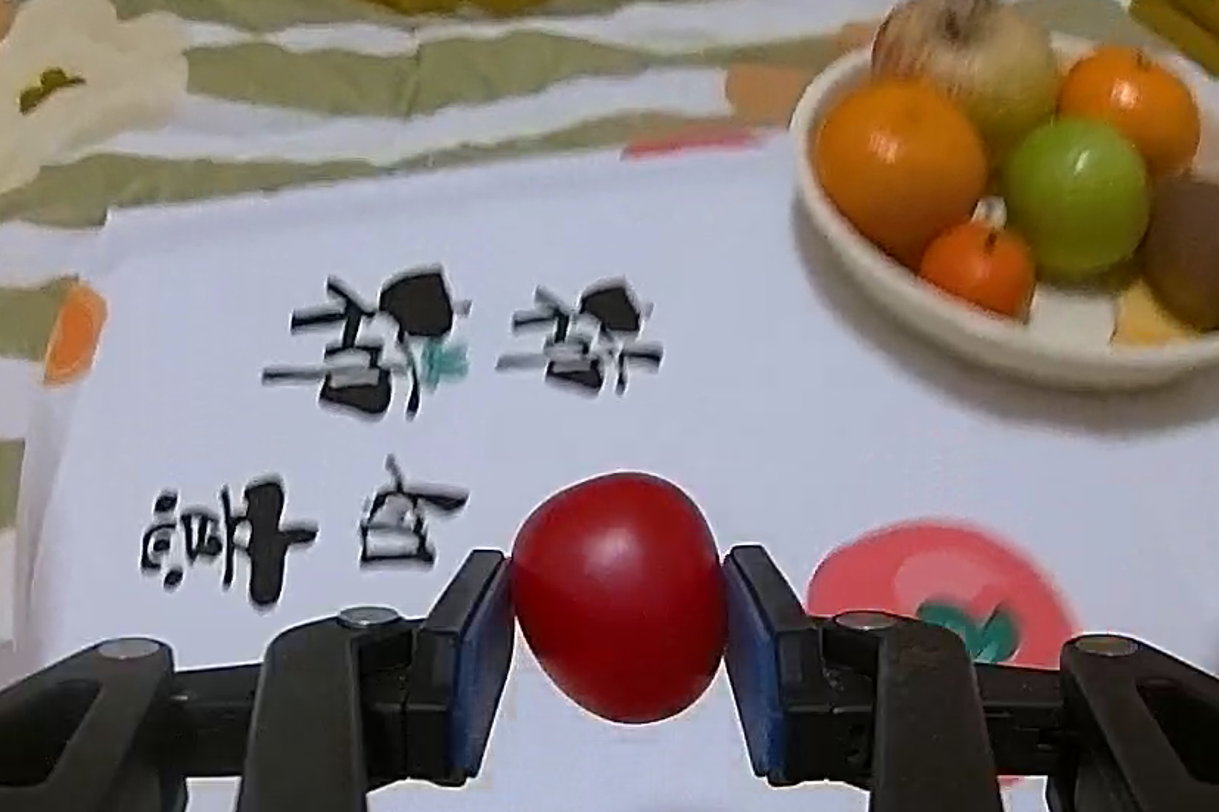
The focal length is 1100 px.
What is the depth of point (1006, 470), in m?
0.315
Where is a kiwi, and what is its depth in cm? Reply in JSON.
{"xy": [1212, 246], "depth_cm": 32.9}
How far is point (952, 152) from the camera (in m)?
0.345
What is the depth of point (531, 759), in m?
0.255
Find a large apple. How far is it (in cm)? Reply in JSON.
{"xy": [615, 566], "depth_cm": 13.6}
